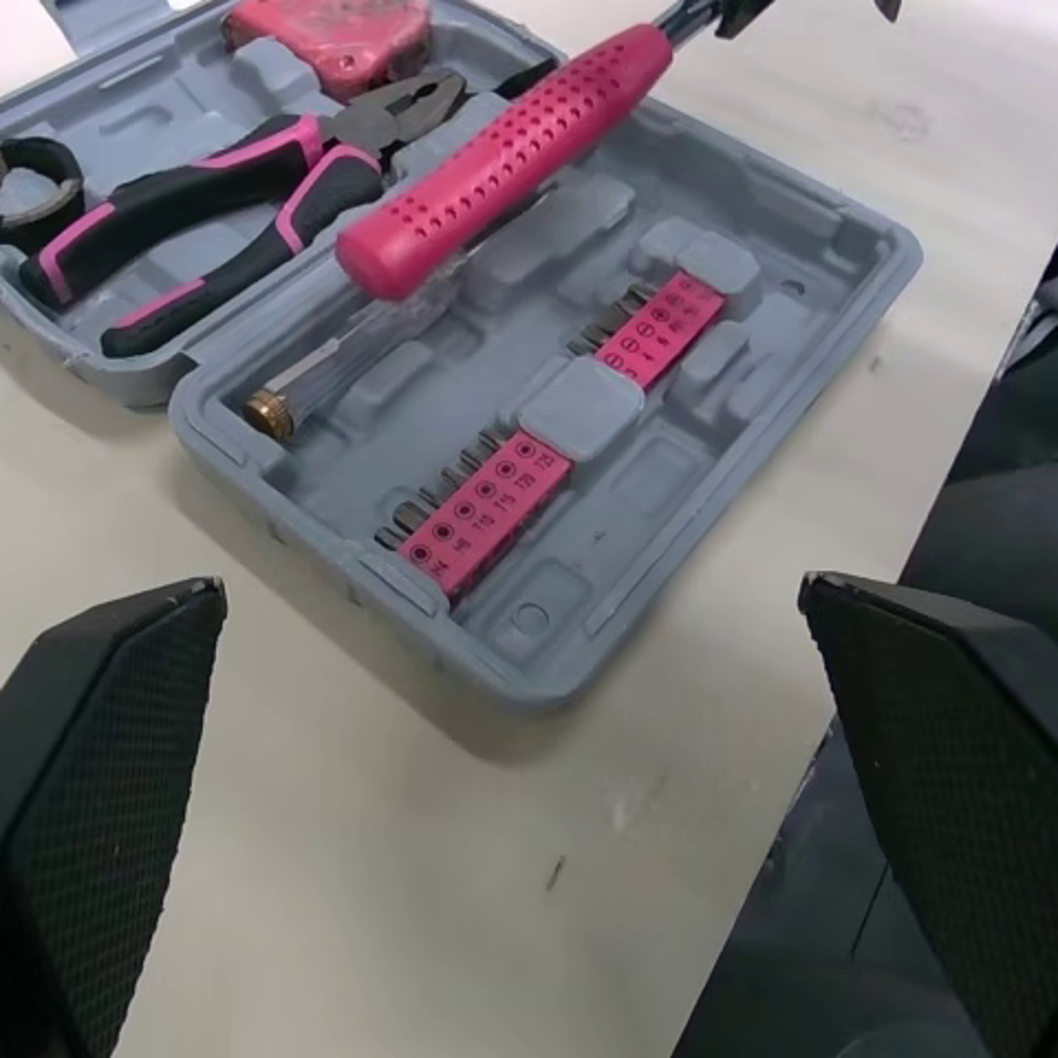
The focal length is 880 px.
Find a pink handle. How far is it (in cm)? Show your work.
Pixel: (391, 252)
Edge pixels: (486, 128), (533, 190)
Apparent size = sqrt((533 - 486)^2 + (190 - 128)^2) = 78 px
Real size ≈ 1.8 cm
Distance from the camera = focal length * real size / apparent size = 880 * 1.8 / 78 = 20.3 cm
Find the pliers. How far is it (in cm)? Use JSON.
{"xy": [316, 164], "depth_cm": 26.5}
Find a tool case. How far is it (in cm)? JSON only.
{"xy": [668, 199], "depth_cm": 26.6}
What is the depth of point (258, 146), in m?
0.256
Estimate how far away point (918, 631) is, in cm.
7.8
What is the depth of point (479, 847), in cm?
17.4
